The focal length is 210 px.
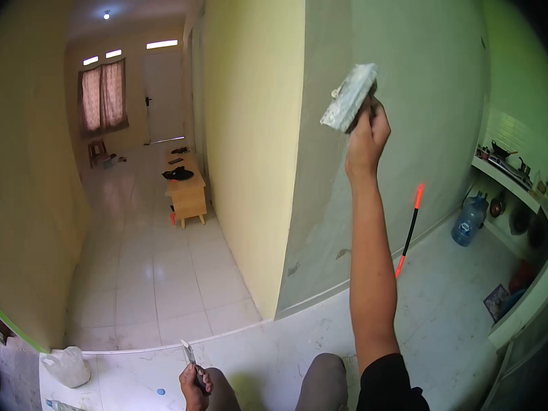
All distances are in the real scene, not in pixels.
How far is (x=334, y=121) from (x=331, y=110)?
34mm

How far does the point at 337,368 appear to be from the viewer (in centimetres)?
48.7

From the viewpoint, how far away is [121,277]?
1131 millimetres

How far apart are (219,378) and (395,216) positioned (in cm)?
101.4

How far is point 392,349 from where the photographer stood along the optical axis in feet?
0.77

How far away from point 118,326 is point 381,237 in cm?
139.5

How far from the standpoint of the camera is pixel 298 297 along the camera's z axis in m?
0.88

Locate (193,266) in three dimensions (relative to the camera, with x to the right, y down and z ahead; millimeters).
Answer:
(-557, 432, 1362)

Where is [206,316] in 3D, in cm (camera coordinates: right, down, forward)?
(-37.4, 63.5, 103.3)

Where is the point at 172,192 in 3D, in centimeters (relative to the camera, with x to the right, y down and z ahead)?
(-79.6, -10.3, 151.4)

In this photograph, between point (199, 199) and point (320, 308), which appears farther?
point (199, 199)

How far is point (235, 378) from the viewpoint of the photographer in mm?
639

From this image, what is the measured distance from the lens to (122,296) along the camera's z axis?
1.02 m

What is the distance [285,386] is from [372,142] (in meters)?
0.93

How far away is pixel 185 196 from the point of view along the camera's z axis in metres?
1.52

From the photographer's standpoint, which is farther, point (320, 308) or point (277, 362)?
point (320, 308)

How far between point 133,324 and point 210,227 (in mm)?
1046

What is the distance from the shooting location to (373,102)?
29.8 centimetres

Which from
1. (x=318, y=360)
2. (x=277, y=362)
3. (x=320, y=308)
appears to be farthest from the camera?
(x=320, y=308)

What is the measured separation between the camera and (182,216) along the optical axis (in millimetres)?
1611

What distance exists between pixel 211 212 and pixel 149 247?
2.227 ft

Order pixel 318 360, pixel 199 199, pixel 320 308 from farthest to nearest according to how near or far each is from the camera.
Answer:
1. pixel 199 199
2. pixel 320 308
3. pixel 318 360
